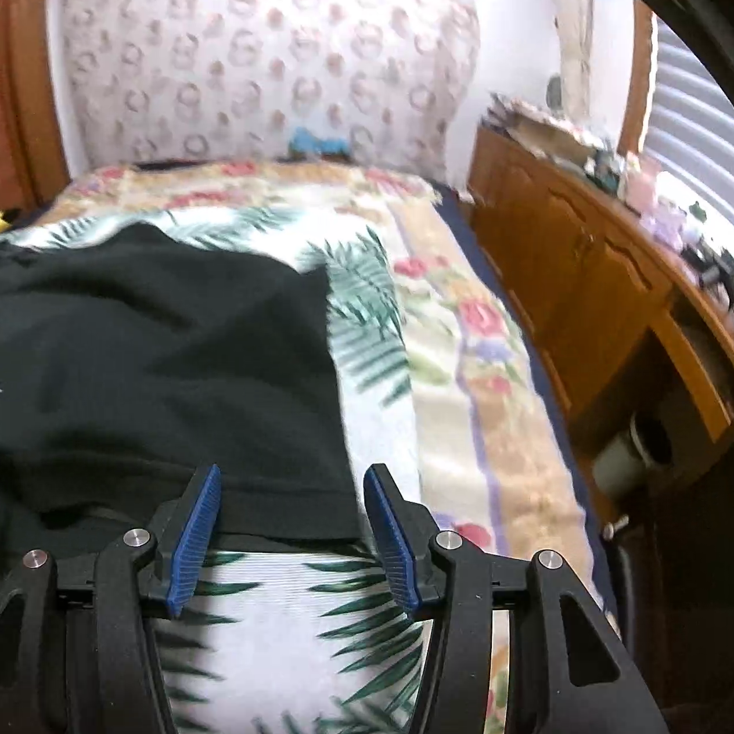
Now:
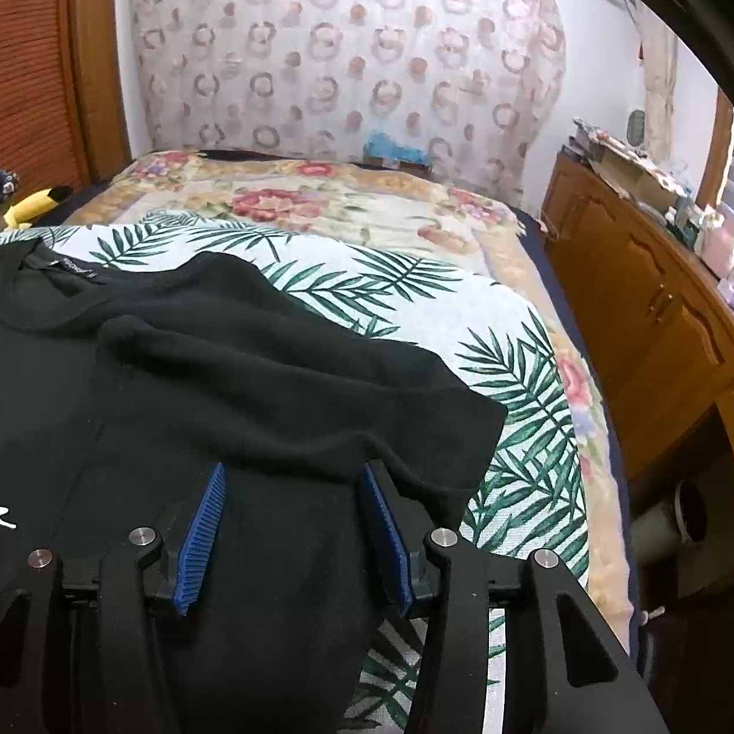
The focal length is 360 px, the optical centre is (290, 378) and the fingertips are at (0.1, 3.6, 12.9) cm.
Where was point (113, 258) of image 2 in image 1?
[63, 242]
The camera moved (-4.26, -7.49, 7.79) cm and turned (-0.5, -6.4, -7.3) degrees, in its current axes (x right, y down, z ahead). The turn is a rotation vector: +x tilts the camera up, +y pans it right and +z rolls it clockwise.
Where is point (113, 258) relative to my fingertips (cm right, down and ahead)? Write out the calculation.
Match in image 1: (63, 242)
Lens distortion: too large to triangulate
Depth ~ 23.2 cm
Right of the camera ~ -13.0 cm
Down from the camera ~ -8.8 cm
Offset = (right, down, depth) - fingertips = (-13.0, -8.8, 23.2) - (0.1, 3.6, 12.9) = (-13.1, -12.4, 10.3) cm
If I closed now, would that point be between the fingertips? no
